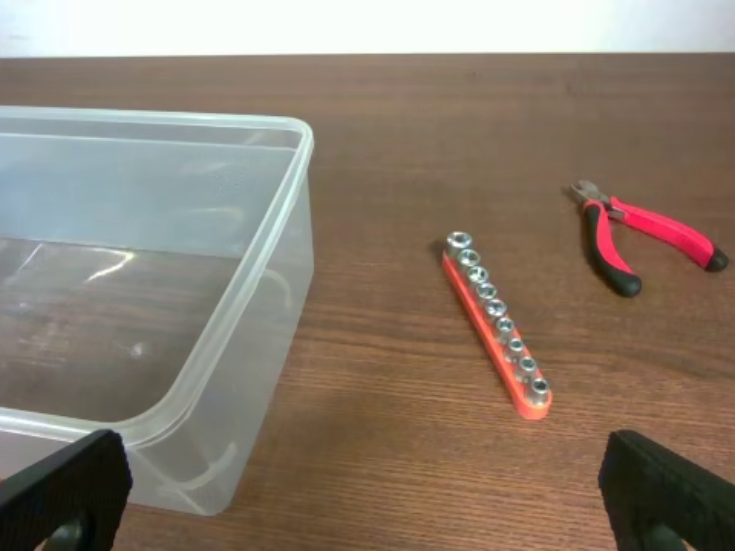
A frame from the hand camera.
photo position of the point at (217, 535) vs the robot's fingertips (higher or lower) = lower
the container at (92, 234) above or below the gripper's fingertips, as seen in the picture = above
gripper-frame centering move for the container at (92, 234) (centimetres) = 19.3 left; 5.1 down
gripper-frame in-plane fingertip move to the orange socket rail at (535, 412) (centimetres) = 8.4 right; 8.9 down
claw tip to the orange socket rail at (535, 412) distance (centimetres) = 17.0
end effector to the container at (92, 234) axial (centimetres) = 26.1
